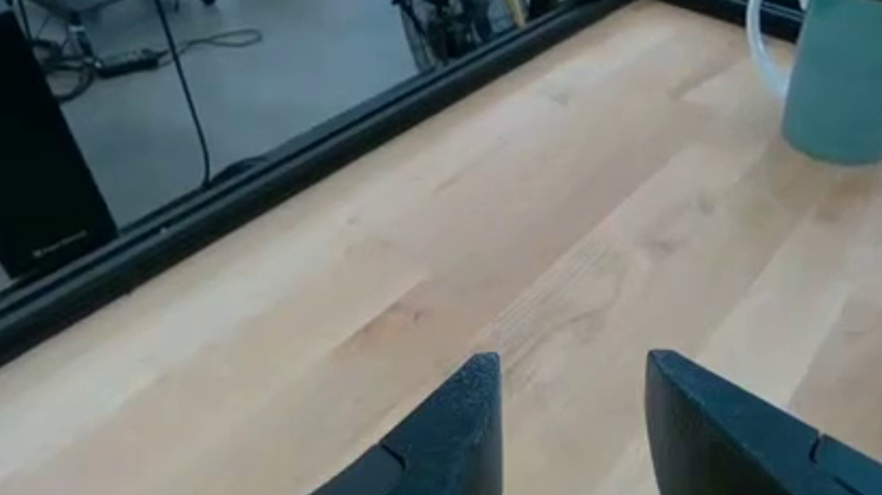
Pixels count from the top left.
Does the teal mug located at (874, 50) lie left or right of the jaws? right
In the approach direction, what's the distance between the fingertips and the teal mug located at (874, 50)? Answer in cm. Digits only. 33.8
